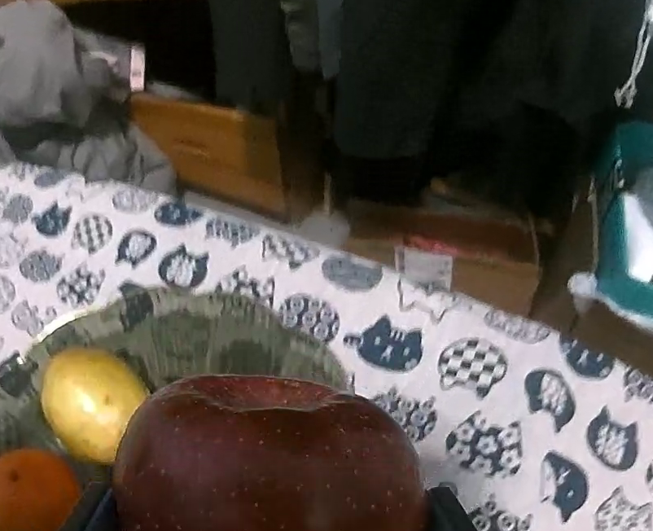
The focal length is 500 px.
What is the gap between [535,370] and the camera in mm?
267

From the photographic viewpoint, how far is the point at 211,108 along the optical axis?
792mm

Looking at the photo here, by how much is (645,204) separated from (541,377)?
316 millimetres

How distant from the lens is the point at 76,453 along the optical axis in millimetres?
235

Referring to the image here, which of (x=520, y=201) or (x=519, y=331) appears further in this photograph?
(x=520, y=201)

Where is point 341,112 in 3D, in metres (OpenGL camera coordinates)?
(0.018, 0.160, -0.508)

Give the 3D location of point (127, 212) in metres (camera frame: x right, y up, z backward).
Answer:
(-0.159, 0.047, -0.387)

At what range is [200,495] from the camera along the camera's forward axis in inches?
3.23

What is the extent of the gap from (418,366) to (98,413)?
18.1cm

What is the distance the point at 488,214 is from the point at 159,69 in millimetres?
657

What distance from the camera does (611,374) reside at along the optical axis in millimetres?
268

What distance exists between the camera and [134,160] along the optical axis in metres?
0.864

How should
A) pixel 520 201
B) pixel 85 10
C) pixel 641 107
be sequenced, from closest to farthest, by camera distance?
pixel 641 107 < pixel 520 201 < pixel 85 10

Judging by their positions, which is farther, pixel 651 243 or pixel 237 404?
pixel 651 243

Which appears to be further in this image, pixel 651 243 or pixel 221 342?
pixel 651 243

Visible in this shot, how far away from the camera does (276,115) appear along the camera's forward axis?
2.427 feet

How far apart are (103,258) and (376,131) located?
0.293 m

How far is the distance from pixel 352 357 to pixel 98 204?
25.6cm

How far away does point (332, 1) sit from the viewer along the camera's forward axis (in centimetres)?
45.1

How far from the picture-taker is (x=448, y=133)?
1.991 feet

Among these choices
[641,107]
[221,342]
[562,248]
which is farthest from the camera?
[562,248]

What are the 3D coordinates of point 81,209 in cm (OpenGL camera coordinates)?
(-20.8, 5.6, -39.9)

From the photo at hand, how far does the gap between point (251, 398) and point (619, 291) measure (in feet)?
1.260
